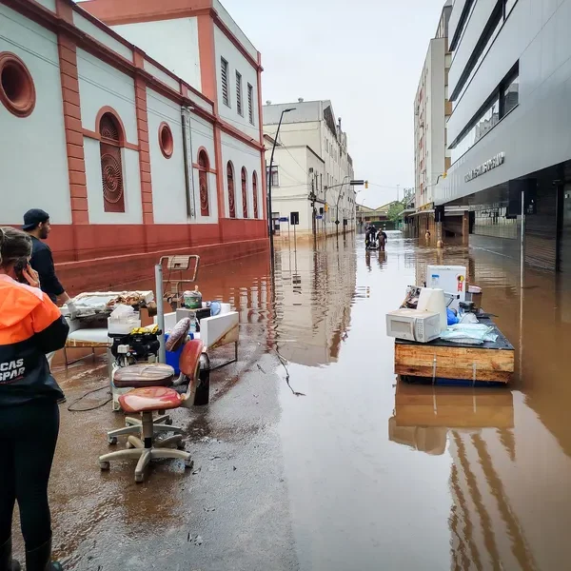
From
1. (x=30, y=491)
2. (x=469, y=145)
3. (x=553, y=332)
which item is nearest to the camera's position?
(x=30, y=491)

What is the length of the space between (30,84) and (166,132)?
7.55m

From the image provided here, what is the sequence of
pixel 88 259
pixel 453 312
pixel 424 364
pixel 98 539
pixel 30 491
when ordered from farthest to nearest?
1. pixel 88 259
2. pixel 453 312
3. pixel 424 364
4. pixel 98 539
5. pixel 30 491

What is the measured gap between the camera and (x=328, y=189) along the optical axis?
72875mm

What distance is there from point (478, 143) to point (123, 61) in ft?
47.4

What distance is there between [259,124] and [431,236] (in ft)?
95.5

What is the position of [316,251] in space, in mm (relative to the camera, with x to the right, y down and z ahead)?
(2024, -2211, 35000)

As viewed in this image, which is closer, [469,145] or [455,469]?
[455,469]

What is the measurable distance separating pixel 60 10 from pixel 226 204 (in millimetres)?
13438

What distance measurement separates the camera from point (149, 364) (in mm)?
4469

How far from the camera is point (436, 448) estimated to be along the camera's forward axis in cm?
430

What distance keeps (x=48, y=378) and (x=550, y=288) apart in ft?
41.9

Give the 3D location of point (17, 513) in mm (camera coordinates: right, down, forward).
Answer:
(-1751, 1490, 3496)

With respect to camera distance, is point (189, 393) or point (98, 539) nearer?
point (98, 539)

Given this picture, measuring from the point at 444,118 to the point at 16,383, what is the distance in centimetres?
5159

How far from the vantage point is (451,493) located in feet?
11.7

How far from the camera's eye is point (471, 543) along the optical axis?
9.92 feet

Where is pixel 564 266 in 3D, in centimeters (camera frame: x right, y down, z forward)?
(783, -52, 1498)

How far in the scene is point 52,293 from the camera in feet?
18.4

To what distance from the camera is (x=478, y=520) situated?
3250 mm

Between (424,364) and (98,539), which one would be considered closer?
(98,539)

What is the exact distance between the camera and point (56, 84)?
12.7 m

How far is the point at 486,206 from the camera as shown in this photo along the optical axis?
101 feet
